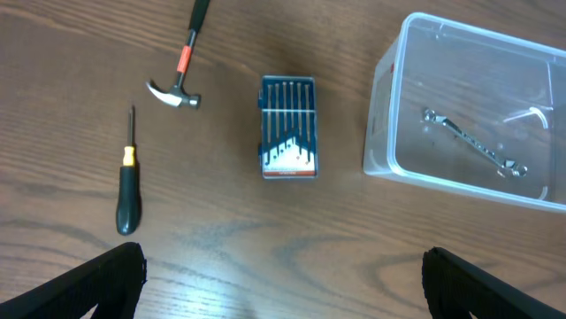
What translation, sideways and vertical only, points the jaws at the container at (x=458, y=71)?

0.258 m to the right, 0.004 m up

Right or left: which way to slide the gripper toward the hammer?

Left

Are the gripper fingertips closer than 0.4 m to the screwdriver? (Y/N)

Y

